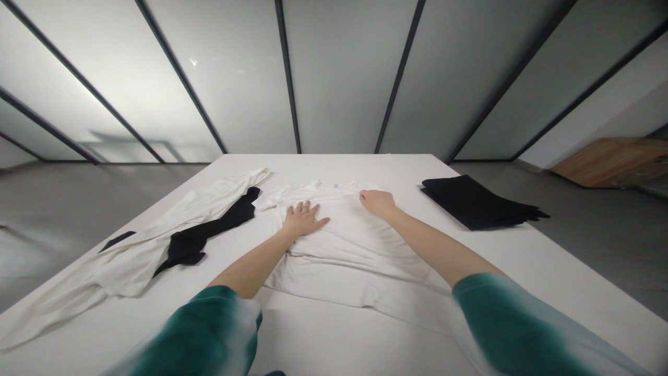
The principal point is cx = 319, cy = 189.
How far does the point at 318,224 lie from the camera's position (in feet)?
1.54

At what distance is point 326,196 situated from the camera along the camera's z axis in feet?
1.94

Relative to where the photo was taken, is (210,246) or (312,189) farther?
(312,189)

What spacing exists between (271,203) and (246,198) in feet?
0.33

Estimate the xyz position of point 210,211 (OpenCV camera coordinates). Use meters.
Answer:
(-0.344, 0.093, 0.513)

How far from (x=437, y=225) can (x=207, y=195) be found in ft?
2.52

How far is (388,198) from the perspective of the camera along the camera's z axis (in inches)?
18.12

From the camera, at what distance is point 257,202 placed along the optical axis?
569 millimetres

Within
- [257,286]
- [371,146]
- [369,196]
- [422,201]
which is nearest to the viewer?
[257,286]

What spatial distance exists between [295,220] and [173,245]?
310 millimetres

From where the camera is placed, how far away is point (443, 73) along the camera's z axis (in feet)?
4.79

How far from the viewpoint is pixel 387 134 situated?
1950 mm

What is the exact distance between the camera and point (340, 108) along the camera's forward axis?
5.681 feet

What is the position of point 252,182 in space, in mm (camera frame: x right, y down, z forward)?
(-278, -38, 668)

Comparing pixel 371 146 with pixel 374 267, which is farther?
pixel 371 146

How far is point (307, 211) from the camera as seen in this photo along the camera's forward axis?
1.675 feet

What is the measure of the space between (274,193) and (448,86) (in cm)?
211.6

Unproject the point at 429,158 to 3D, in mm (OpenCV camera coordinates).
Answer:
(610, -222, 900)

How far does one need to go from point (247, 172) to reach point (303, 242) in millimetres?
507

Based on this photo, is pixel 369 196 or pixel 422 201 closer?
pixel 369 196

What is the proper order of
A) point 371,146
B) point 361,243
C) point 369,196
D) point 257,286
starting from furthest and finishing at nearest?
1. point 371,146
2. point 369,196
3. point 361,243
4. point 257,286

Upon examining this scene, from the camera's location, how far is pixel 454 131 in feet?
6.21

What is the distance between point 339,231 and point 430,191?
1.393 ft
